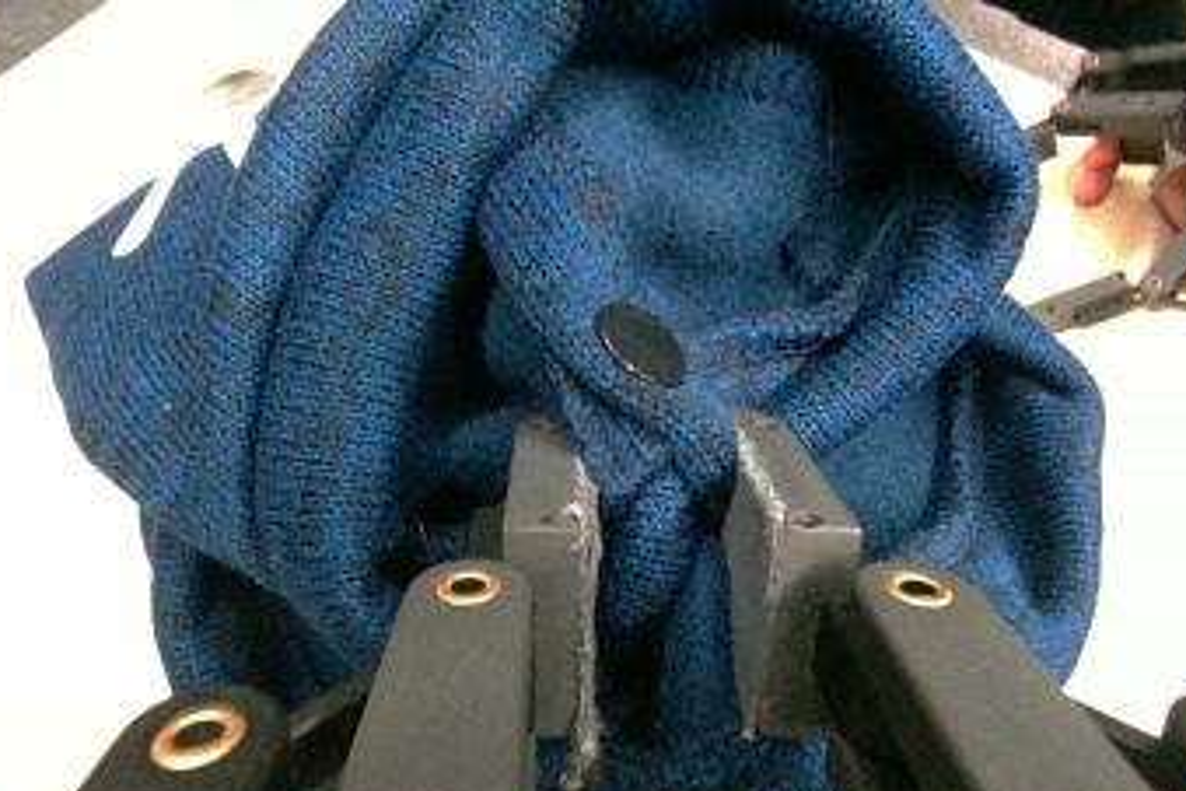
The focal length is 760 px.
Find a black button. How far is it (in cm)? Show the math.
Pixel: (638, 344)
Edge pixels: (605, 307), (681, 384)
Span in the image = √((681 - 605)² + (384 - 307)²) = 108 px
Real span ≈ 1.4 cm
Distance = focal length × real span / span in the image = 760 × 1.4 / 108 = 9.9 cm
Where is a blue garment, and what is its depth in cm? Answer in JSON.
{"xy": [662, 526], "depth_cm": 9.4}
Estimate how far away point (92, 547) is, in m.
0.276
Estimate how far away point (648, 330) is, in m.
0.097
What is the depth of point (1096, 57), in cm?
33.0
